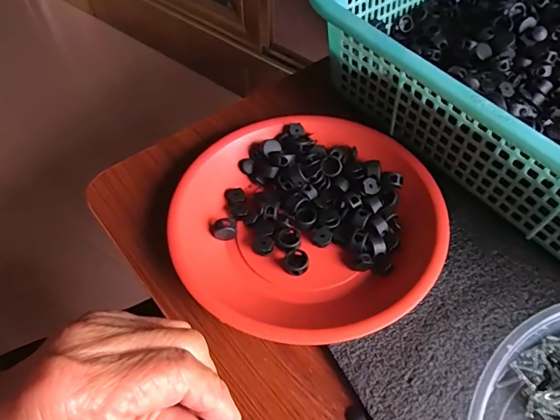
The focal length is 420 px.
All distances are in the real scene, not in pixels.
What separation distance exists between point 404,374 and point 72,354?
197 millimetres

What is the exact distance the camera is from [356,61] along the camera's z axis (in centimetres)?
34.2

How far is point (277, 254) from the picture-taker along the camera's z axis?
30.9cm

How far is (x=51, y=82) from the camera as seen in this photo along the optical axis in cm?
177.5

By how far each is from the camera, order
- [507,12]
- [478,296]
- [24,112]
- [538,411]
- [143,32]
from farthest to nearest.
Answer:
[24,112] → [143,32] → [507,12] → [478,296] → [538,411]

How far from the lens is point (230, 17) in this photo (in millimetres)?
1227

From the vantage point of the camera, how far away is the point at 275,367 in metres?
0.28

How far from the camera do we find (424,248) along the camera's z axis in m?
0.28

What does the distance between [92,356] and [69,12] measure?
1.68 meters

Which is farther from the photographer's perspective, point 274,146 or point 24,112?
point 24,112

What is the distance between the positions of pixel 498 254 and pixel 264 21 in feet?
3.72

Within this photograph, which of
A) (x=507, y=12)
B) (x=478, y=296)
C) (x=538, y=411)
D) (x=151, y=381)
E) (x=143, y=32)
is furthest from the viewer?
(x=143, y=32)

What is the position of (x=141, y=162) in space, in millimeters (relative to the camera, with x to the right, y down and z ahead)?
(-119, -41, 367)

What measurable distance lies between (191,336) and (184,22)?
55.36 inches

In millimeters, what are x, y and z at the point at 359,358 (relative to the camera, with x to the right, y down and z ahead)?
(52, 96, 270)

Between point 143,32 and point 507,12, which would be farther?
point 143,32

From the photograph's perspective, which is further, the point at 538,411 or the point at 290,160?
the point at 290,160

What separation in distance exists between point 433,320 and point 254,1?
1194 mm

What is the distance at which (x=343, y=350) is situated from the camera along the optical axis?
0.27m

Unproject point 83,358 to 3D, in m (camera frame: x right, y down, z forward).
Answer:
(-0.071, 0.054, 0.157)

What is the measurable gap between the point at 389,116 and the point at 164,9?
1273mm

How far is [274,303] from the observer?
0.943 feet

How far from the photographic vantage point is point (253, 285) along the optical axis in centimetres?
29.7
